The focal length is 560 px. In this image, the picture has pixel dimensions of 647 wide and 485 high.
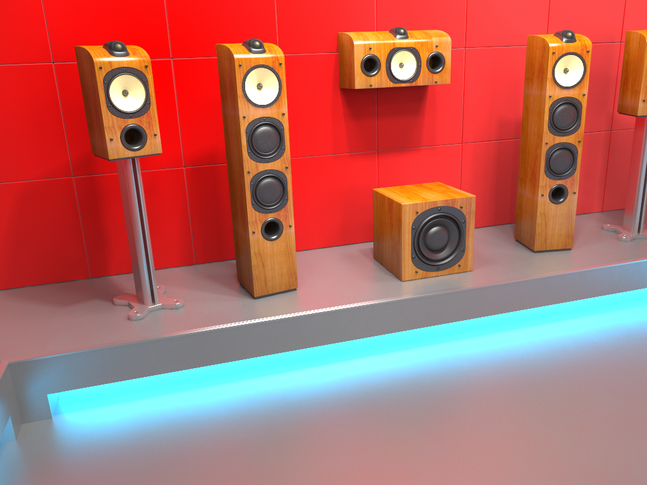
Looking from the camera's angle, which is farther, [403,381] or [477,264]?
[477,264]

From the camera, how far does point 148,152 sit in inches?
84.0

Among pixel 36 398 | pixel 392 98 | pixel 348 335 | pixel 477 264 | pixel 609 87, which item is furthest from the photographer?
pixel 609 87

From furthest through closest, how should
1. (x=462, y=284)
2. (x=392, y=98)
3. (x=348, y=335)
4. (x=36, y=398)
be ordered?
(x=392, y=98), (x=462, y=284), (x=348, y=335), (x=36, y=398)

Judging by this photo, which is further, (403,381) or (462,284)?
(462,284)

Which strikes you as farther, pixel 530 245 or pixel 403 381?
pixel 530 245

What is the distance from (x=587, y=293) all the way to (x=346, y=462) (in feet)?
4.97

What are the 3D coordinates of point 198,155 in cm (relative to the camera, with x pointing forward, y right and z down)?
(271, -60, -42)

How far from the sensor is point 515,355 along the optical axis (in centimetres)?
234

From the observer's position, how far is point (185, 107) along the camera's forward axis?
2.63 meters

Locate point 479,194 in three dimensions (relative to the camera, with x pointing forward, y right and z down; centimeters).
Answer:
(322, 90, -28)

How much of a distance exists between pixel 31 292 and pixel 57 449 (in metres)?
0.96

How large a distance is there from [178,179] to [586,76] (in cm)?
197

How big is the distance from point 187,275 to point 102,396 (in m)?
0.72

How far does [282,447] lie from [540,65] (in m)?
2.04

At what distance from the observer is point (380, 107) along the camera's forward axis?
2.90 meters

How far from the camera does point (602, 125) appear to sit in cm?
333

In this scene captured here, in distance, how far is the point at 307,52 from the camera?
8.93ft

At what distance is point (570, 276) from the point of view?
2.56 metres

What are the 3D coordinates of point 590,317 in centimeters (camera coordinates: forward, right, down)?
(266, 127, 36)

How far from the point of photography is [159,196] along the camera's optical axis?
271 cm

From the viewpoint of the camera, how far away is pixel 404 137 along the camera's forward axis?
2989mm

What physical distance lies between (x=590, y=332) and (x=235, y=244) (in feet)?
5.37
